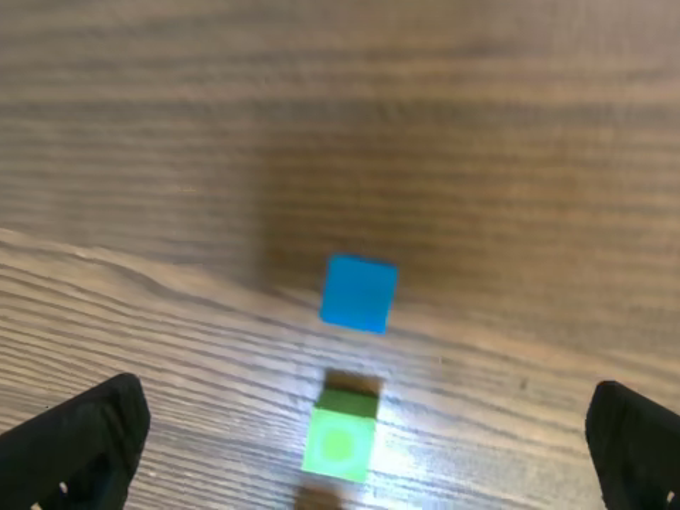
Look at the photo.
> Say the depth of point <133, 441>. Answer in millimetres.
About 96 millimeters from the camera.
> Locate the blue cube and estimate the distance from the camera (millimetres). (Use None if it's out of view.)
<359, 295>, 185 millimeters
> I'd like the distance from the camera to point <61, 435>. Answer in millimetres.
That's 77 millimeters.
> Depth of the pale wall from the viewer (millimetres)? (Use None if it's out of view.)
None
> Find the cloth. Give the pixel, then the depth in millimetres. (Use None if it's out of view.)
None
